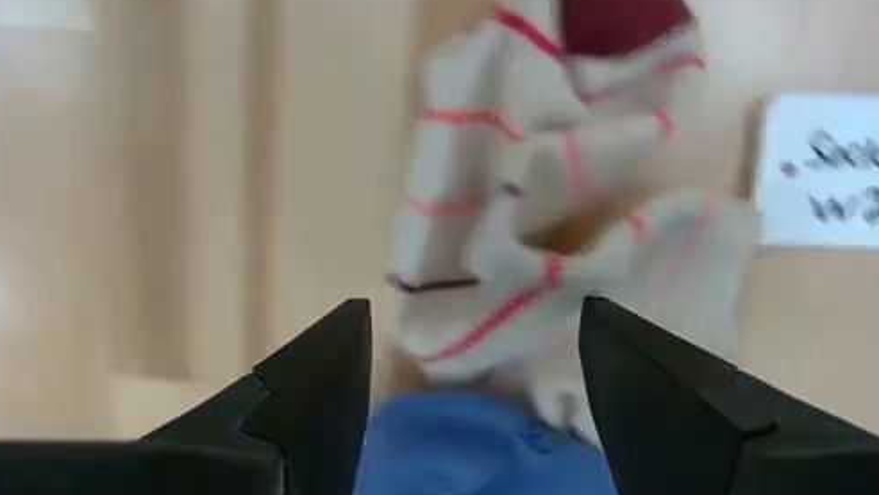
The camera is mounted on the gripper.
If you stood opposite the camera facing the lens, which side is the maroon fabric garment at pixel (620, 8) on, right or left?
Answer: left
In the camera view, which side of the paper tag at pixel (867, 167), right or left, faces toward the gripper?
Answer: left
